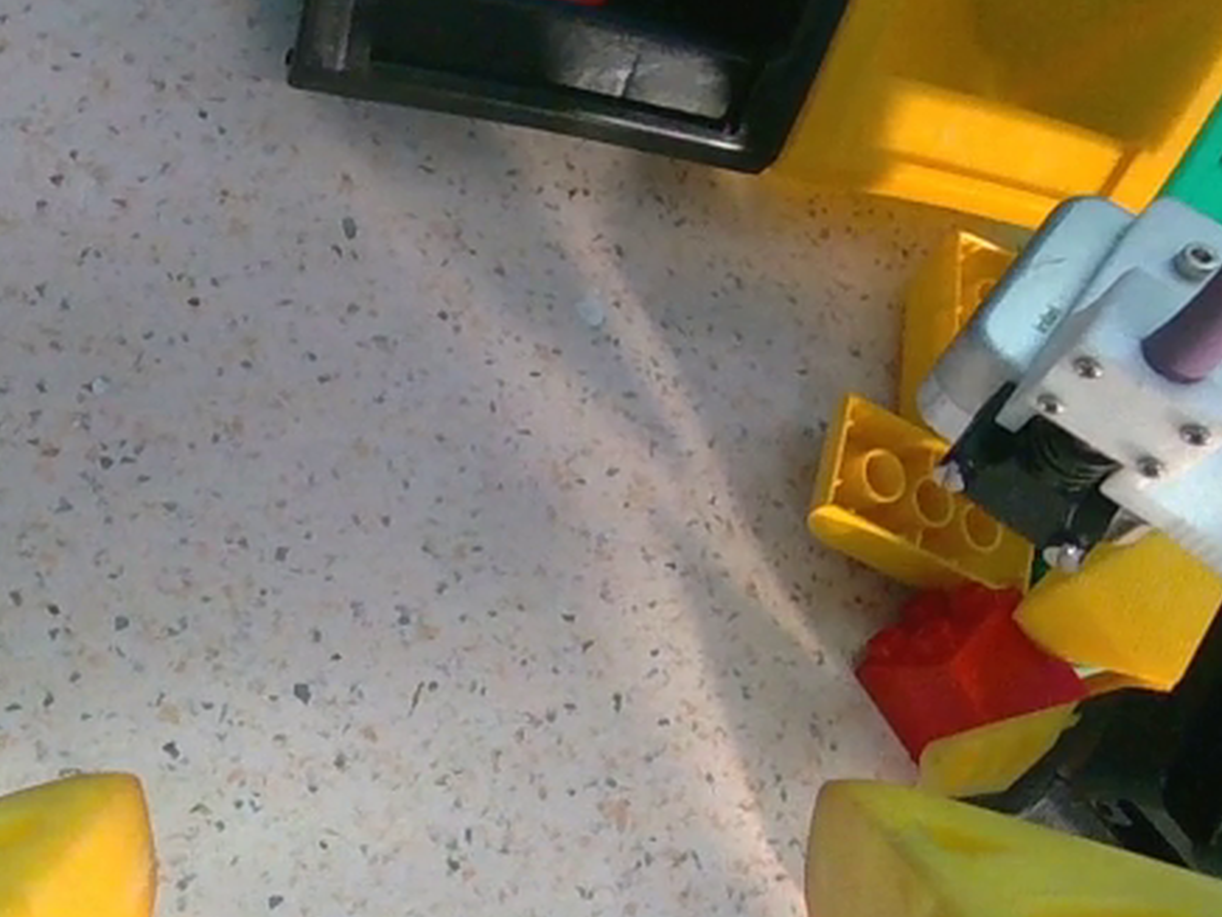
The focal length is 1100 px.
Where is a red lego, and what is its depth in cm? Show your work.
Location: (951, 668)
Edges: (870, 692), (1026, 636)
Apparent size = √((1026 − 870)² + (692 − 636)²) = 166 px
Physical size ≈ 3.8 cm
Distance = focal length × physical size / apparent size = 1100 × 3.8 / 166 = 25.2 cm
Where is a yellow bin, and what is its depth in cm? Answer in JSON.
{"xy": [1058, 9], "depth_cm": 32.6}
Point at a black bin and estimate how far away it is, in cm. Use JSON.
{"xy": [696, 60], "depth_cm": 24.9}
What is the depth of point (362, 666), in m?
0.230
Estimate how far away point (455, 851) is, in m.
0.227
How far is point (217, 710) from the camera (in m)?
0.217
